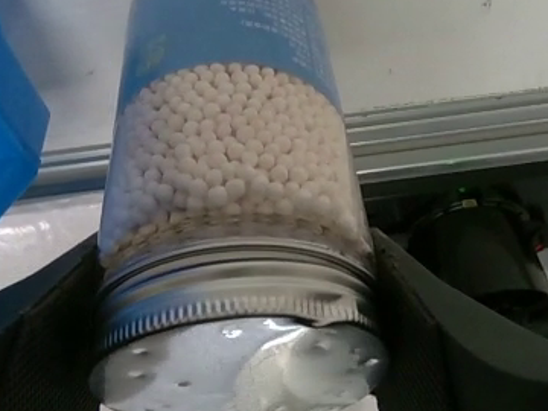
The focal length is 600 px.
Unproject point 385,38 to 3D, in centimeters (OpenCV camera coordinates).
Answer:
(4.5, -6.6, 23.5)

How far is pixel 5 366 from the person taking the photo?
3.28 inches

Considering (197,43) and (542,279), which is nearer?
(197,43)

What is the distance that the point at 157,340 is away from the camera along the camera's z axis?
0.10m

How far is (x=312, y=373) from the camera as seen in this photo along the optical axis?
0.370 feet

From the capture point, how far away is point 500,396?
63 millimetres

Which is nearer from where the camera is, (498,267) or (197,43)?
(197,43)

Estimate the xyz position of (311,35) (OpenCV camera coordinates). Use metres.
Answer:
(0.010, -0.045, 0.156)

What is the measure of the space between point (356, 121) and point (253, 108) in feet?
0.50

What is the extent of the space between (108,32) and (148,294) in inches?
5.86

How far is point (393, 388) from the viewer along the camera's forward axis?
116 millimetres

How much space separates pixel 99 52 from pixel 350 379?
16.7 centimetres

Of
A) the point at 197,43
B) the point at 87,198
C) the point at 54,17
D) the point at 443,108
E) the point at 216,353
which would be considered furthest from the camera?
the point at 87,198

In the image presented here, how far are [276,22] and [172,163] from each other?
52mm

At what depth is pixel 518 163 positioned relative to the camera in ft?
0.99

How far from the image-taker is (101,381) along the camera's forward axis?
0.358 feet

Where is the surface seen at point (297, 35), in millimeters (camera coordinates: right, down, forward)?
(6, -43, 149)

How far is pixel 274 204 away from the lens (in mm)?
112

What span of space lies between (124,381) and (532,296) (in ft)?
0.70

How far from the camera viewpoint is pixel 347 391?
12.1cm

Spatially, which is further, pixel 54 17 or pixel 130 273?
pixel 54 17

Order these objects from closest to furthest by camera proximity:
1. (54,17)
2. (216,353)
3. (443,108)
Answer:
(216,353) < (54,17) < (443,108)
